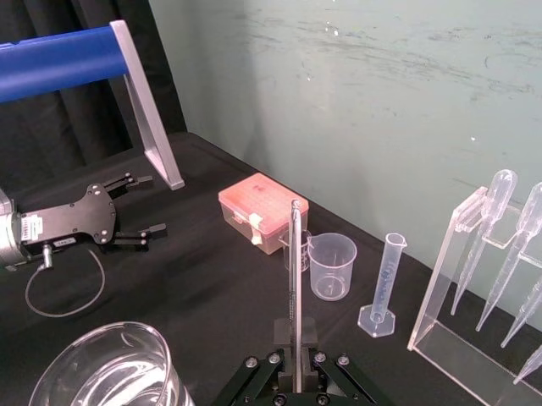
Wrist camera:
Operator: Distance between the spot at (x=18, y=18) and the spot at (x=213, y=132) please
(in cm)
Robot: About 67.6 cm.
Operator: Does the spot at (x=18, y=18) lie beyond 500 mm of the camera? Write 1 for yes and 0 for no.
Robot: 1
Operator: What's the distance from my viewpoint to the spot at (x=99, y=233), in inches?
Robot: About 14.7 in.
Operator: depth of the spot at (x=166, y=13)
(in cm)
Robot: About 119.8 cm.
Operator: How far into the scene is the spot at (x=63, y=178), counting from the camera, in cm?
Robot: About 69.3 cm.
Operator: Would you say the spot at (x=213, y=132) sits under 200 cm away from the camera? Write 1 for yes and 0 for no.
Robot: 1
